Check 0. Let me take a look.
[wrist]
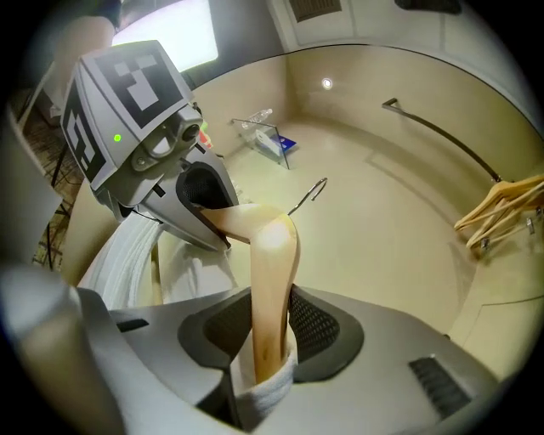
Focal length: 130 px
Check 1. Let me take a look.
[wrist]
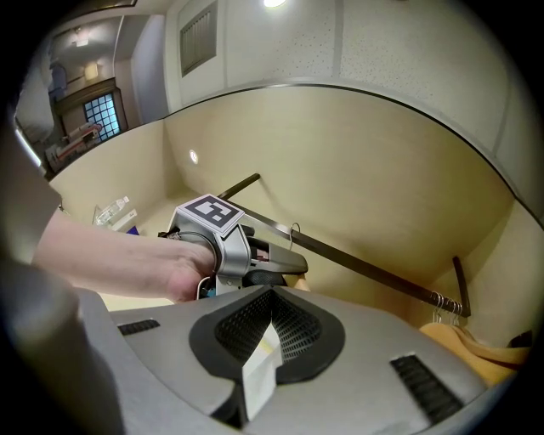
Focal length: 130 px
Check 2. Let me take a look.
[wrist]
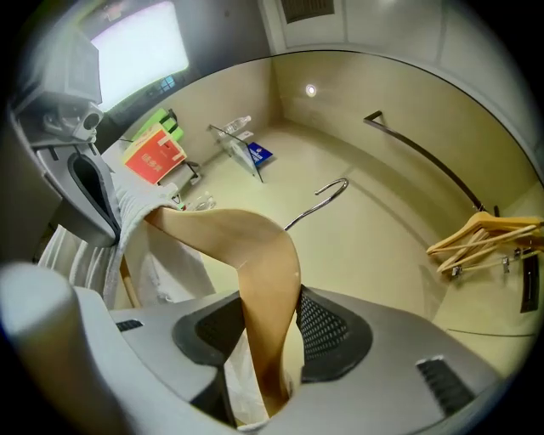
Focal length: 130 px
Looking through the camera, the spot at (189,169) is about 27.1 inches away.
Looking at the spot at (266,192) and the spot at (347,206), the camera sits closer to the spot at (347,206).
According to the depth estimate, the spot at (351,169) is 25.2 inches from the camera.
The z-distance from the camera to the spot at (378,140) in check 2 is 22.0 inches.
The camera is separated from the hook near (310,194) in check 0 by 23.0 inches.
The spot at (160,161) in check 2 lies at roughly 19.3 inches from the camera.
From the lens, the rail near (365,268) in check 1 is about 8.3 inches away.
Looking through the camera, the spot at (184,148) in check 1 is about 26.0 inches away.
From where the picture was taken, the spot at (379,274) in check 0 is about 13.9 inches away.
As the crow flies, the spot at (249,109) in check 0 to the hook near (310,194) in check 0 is 33.6 inches.
